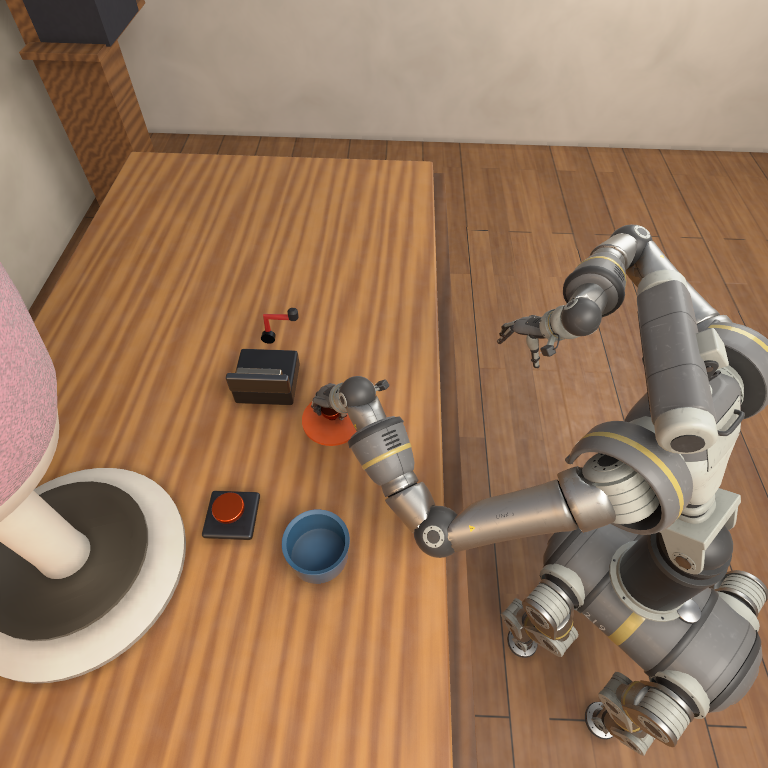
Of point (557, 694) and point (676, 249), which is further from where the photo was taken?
point (676, 249)

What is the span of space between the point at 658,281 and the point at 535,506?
0.456 meters

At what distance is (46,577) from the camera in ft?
3.545

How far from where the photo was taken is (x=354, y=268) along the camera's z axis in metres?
1.724

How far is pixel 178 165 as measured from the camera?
2053 mm

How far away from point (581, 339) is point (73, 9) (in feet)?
8.529

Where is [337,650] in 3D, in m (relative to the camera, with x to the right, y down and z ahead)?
(-0.089, 0.512, 1.064)

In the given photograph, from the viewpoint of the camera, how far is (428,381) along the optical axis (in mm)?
1461

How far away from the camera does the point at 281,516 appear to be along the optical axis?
1.227 metres

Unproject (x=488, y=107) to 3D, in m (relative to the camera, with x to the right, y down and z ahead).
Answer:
(0.658, -1.740, 3.488)

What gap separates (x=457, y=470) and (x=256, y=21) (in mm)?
3029

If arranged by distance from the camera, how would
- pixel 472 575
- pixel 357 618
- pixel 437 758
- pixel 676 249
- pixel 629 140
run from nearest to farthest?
pixel 437 758
pixel 357 618
pixel 472 575
pixel 676 249
pixel 629 140

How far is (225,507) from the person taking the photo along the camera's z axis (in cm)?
118.2

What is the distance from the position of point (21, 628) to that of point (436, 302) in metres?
1.240

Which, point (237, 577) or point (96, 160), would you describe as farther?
point (96, 160)

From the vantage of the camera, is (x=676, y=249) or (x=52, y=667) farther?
(x=676, y=249)

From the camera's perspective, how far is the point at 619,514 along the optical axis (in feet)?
3.017

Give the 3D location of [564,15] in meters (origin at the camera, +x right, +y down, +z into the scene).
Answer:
(1.000, -2.041, 3.071)

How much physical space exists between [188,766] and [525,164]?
3.526 m

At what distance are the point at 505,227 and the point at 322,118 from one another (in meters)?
1.435

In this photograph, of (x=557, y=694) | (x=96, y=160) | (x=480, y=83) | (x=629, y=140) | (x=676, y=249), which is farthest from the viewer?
(x=629, y=140)

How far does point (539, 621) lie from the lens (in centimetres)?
141.6

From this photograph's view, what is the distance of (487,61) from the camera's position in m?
3.274
